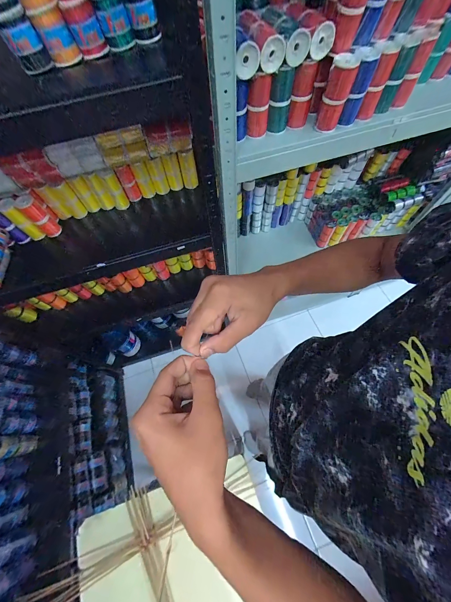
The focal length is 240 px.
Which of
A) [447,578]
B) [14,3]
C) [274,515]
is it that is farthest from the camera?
[274,515]

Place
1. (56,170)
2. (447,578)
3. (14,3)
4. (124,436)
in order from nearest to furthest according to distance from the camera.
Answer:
(447,578), (14,3), (56,170), (124,436)

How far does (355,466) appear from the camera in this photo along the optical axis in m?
0.24

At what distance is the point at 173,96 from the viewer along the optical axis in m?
0.46

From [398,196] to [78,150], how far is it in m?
1.07

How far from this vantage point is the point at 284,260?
3.948ft

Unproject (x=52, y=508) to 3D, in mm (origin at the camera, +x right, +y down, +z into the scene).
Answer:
(-532, 638, 740)

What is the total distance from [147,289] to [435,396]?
3.394ft

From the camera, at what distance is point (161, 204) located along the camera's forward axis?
2.477ft

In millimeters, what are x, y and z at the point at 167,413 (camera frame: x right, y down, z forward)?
(-53, 102, 216)

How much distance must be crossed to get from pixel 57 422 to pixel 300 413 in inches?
36.98

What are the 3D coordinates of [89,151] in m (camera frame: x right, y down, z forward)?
(-0.318, -0.350, 0.562)

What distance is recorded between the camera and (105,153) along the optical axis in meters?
0.58

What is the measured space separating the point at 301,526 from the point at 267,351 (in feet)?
2.81

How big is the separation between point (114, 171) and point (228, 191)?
1.061ft

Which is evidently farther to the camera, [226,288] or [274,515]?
[274,515]

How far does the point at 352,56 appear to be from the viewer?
0.41 metres

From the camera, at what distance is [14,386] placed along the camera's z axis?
2.526ft

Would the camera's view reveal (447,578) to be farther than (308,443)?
No

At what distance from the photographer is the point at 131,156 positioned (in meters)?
0.61

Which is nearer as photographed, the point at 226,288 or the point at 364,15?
the point at 226,288

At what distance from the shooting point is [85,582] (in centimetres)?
48.8

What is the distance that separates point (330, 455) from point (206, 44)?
56.7 cm
